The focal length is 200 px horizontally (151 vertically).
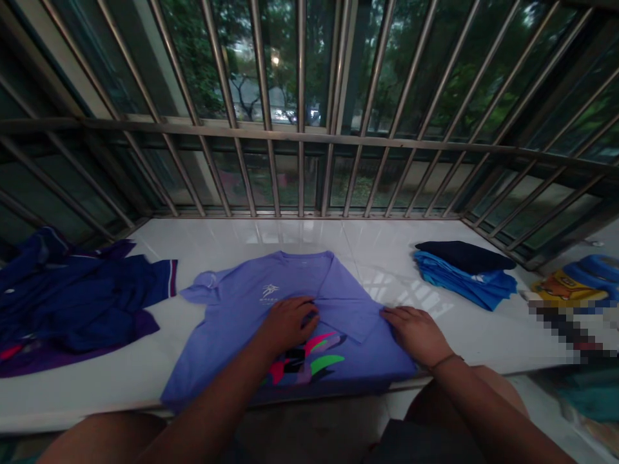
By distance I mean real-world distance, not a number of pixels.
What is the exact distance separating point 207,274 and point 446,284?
702mm

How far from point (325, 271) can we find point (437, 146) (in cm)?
68.1

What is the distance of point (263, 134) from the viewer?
2.000ft

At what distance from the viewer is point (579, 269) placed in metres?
0.46

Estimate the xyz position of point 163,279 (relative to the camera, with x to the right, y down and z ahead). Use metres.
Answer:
(-0.400, 0.174, 0.618)

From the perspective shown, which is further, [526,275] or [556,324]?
[526,275]

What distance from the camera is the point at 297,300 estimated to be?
50.5 centimetres

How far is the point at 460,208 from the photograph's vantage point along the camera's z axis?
0.94 m

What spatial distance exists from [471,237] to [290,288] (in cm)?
85.8

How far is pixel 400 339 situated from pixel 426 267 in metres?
0.31

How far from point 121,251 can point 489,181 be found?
146.8cm

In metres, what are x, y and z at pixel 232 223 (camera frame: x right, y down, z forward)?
(-0.334, -0.055, 0.945)

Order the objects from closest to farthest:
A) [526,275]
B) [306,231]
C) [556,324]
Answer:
[556,324] < [526,275] < [306,231]

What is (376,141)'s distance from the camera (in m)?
0.62

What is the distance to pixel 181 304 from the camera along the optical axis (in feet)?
1.80

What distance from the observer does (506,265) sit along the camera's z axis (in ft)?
1.81

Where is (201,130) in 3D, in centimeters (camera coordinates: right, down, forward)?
(-30.9, -39.5, 60.8)

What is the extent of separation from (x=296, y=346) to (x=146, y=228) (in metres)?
0.83

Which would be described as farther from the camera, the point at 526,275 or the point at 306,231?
the point at 306,231

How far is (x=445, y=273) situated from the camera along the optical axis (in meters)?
0.57

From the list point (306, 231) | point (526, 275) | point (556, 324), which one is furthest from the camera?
point (306, 231)

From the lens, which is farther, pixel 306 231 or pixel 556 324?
pixel 306 231

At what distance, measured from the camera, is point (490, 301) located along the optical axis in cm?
50.1
